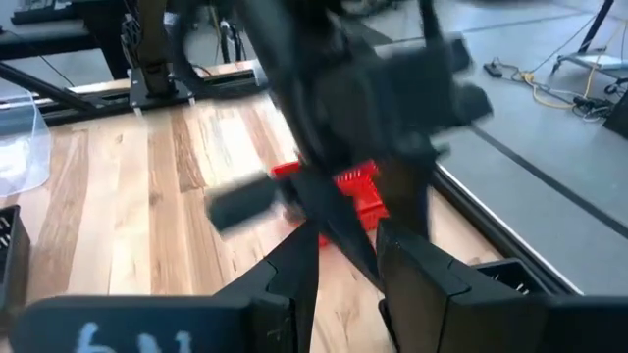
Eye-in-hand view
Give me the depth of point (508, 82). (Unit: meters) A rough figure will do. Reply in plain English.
The z-distance from the camera to point (508, 82) is 2.82 m.

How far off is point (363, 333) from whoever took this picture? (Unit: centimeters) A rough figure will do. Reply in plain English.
Seen from the camera, point (363, 333) lies at a depth of 32 cm.

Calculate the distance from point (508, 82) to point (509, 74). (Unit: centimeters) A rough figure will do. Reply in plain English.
In the real scene, point (508, 82) and point (509, 74) are separated by 16 cm, point to point.

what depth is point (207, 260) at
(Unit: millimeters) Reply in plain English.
The depth of point (207, 260) is 389 mm.

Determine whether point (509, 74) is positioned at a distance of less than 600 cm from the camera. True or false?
true

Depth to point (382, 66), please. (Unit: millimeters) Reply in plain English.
Point (382, 66) appears at a camera distance of 134 mm.

